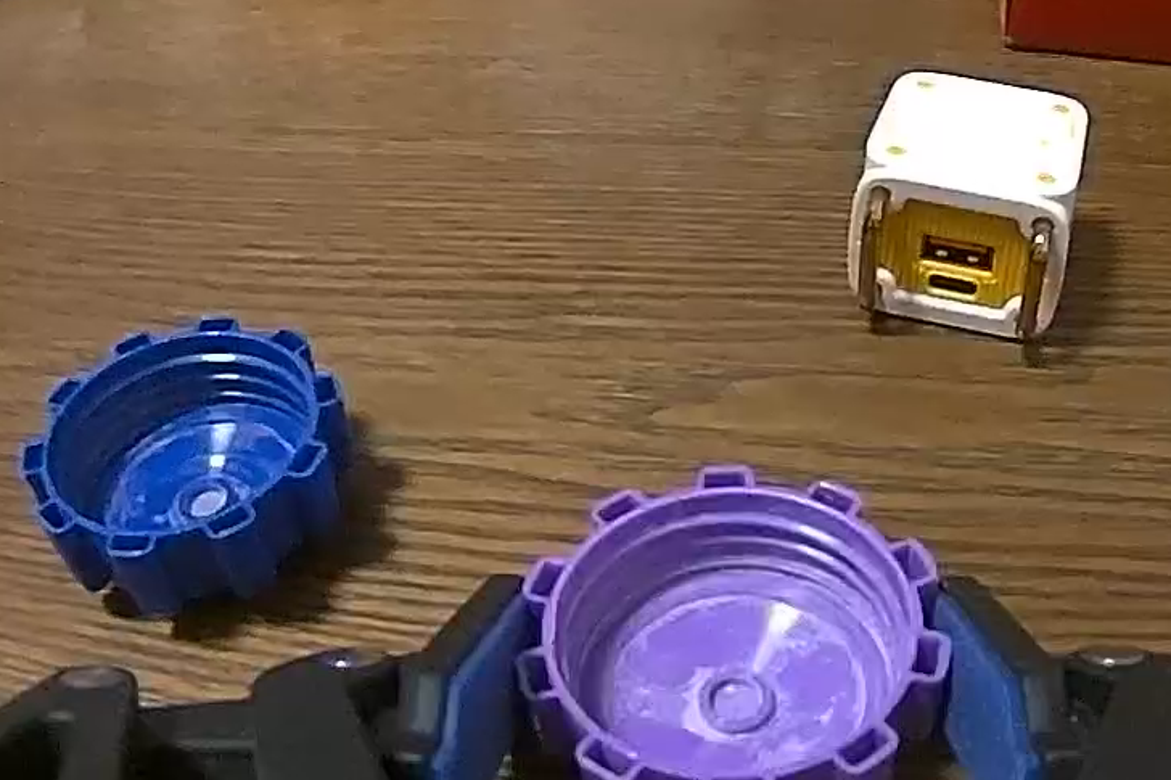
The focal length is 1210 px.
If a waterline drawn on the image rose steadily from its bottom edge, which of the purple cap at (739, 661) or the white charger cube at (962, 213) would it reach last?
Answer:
the white charger cube
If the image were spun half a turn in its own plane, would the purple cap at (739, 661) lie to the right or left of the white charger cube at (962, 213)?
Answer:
right
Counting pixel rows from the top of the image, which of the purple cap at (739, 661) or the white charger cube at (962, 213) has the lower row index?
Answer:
the white charger cube
